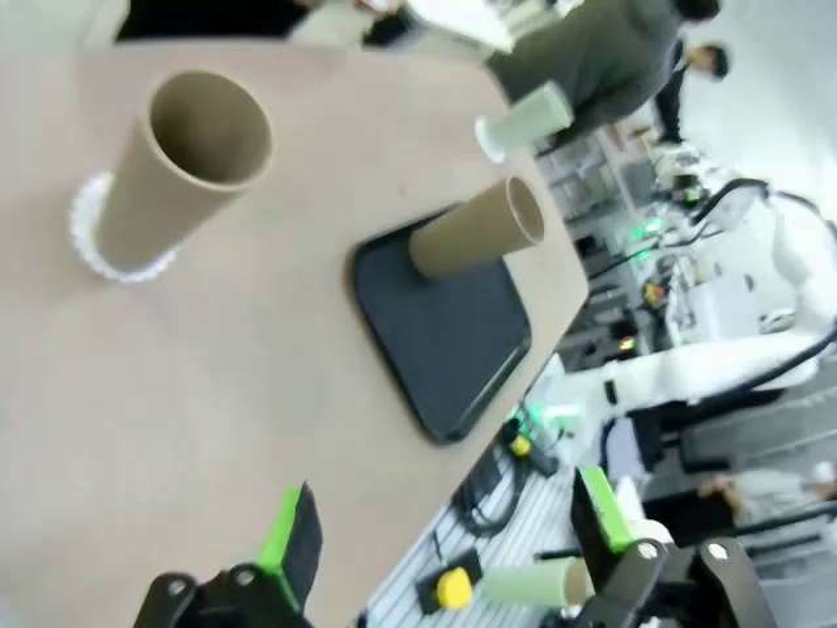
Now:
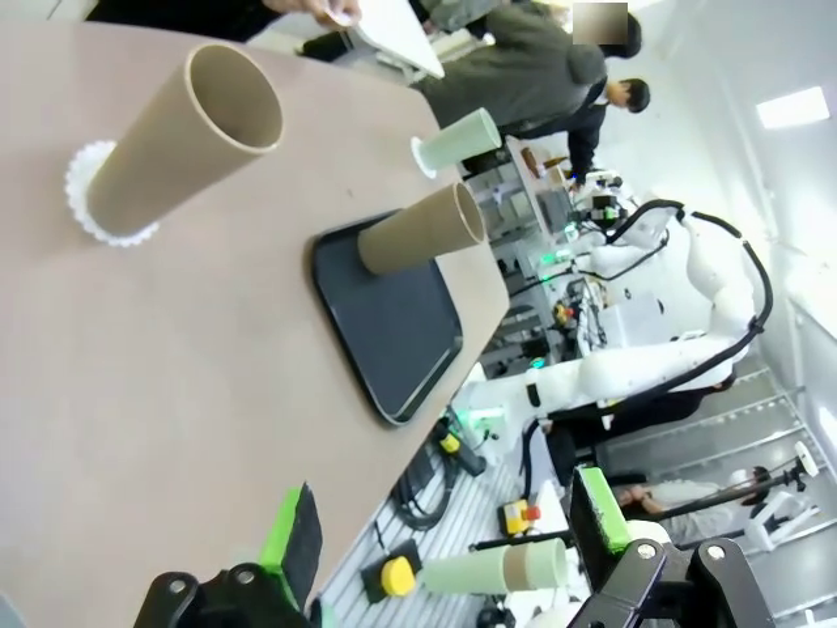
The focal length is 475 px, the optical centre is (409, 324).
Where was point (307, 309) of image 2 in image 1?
[348, 326]
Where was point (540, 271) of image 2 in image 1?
[627, 248]
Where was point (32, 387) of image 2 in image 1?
[46, 435]
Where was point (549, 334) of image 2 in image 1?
[637, 314]
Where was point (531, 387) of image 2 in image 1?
[609, 384]
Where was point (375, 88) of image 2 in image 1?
[432, 70]
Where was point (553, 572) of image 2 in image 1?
hidden
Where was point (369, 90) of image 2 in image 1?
[424, 73]
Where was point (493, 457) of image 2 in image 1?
[569, 455]
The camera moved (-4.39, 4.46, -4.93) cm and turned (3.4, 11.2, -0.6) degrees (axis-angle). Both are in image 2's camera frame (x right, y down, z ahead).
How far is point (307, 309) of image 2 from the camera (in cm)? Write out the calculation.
Same point in image 1: (348, 326)
Lens distortion: small
With the camera's turn undone = (348, 326) rotated by (-3.4, -11.2, 0.6) degrees = (249, 354)
Disparity in x = 249 - 307 = -58 px
Pixels from centre = 249 - 409 = -160 px
Depth = (focal length × move right - pixels from centre × move ahead) / disparity = (475 × (-4.39) - (-160) × (-4.93)) / (-58) = (-2085.25 - 788.8) / (-58) = -2874.05 / (-58) = 49.6 cm
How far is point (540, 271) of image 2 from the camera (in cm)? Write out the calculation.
Same point in image 1: (627, 248)
Lens distortion: too large to triangulate
Estimated depth ≈ 262.6 cm
